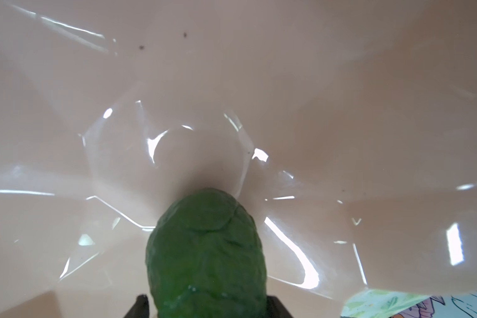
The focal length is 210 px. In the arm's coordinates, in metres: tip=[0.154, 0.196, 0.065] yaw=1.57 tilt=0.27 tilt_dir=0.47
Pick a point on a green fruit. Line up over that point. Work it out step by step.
Green fruit: pixel (205, 307)
Spot straight below the gripper: (195, 226)
Error right in the picture ≈ 0.000 m
Error up in the picture ≈ 0.022 m, ignoring height (the point only appears below the landing spot because of the viewpoint)
Picture right, in the arm's axes = (cos(yaw), sin(yaw)) = (cos(1.57), sin(1.57)) = (0.001, 1.000)
Picture up, in the arm's axes = (-sin(yaw), cos(yaw)) = (-1.000, 0.001)
Move = error right × picture right + error up × picture up = 0.000 × (0.001, 1.000) + 0.022 × (-1.000, 0.001) = (-0.022, 0.000) m
Goal = tip + move = (0.154, 0.196) + (-0.022, 0.000) = (0.132, 0.196) m
Distance to move = √((-0.022)² + 0.000²) = 0.022 m
Already lined up (within 0.02 m)? 0.022 ≥ 0.02, so no
